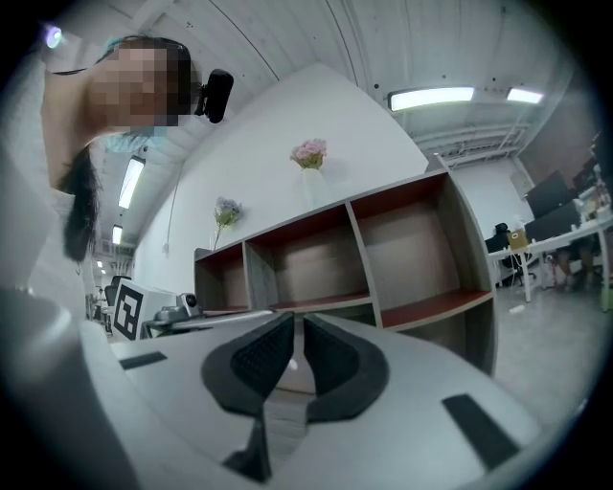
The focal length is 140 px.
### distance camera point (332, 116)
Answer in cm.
55.0 centimetres

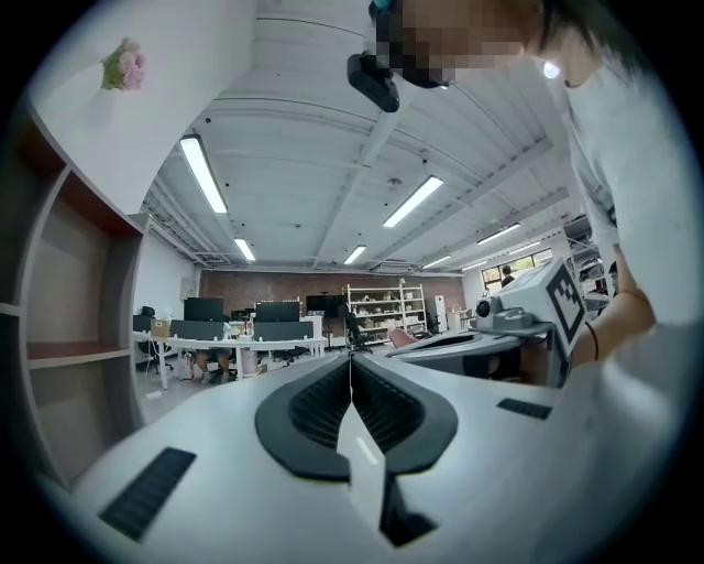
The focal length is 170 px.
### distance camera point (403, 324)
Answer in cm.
497.1 centimetres

